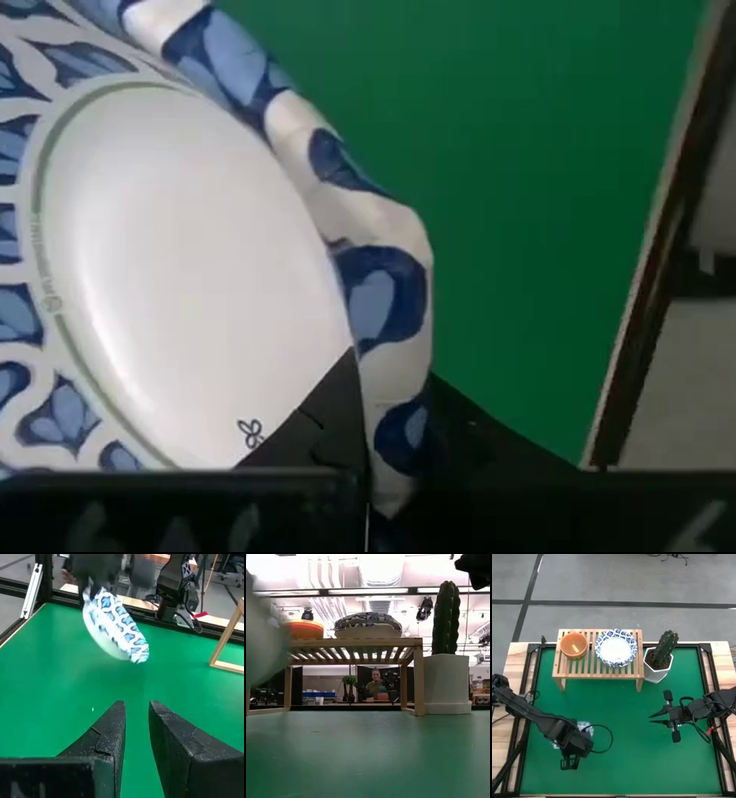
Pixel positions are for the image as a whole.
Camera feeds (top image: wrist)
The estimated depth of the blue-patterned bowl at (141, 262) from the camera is 15.8 cm.
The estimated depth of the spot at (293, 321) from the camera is 14.1 cm.
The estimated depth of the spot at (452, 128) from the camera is 23.7 cm.
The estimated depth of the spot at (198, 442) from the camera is 16.1 cm.
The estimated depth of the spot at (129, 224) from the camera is 15.5 cm.
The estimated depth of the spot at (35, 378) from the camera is 16.1 cm.
